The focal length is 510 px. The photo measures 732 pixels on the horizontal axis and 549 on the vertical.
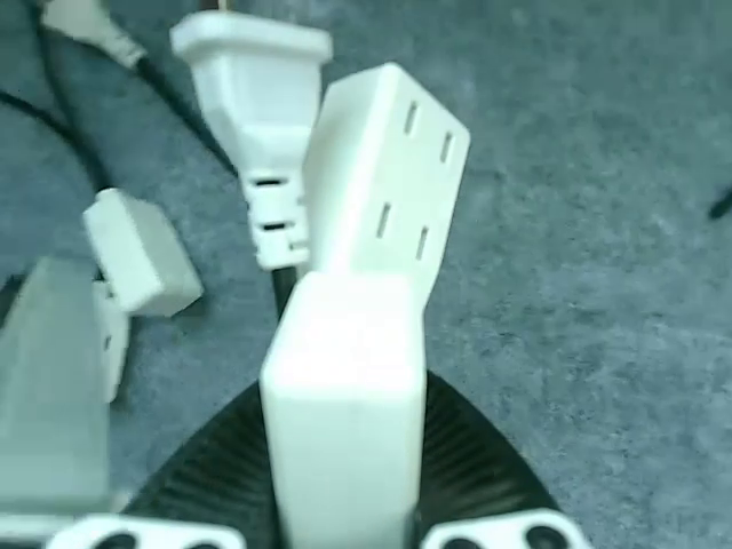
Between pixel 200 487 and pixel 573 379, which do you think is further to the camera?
pixel 573 379

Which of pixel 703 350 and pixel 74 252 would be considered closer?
pixel 703 350

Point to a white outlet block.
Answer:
[383, 172]

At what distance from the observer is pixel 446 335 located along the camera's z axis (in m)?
0.209

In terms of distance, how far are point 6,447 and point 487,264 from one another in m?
0.164

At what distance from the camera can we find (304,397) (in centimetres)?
7.6

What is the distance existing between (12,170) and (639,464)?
0.296 metres

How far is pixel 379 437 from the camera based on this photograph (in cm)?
7.8

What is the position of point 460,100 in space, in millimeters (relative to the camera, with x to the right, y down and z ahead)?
(31, -66, 193)

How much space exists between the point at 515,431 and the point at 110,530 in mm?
169

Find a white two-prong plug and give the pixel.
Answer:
[255, 79]

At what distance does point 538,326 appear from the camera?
7.94 inches

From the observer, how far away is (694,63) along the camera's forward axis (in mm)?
178

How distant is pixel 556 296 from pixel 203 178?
5.95 inches

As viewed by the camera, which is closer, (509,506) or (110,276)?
(509,506)

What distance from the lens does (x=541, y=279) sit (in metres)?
0.199

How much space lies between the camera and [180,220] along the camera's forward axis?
0.728 feet

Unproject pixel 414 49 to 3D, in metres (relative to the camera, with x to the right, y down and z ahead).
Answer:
(0.013, -0.084, 0.193)

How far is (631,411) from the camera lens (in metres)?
0.200
